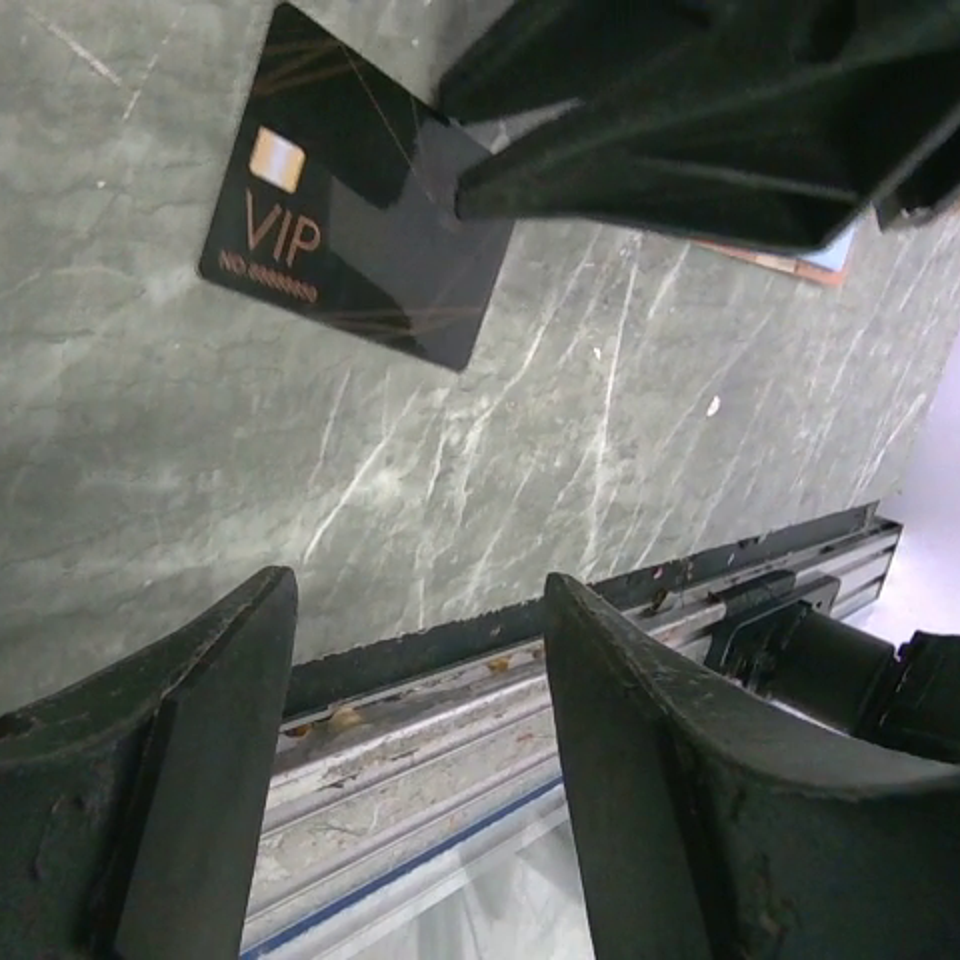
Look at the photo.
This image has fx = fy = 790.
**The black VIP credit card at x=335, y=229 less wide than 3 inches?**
yes

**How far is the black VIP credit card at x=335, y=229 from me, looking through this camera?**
0.169 meters

